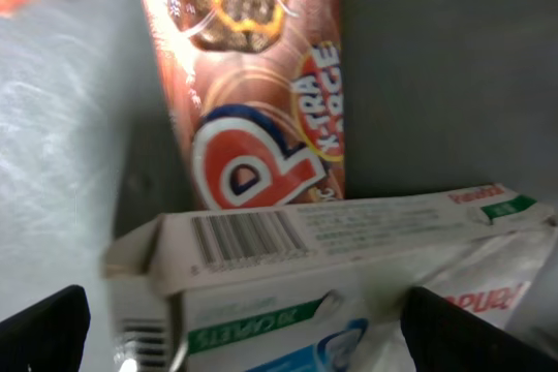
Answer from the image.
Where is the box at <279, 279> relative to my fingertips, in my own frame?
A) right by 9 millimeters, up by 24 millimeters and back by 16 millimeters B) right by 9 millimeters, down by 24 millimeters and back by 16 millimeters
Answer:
A
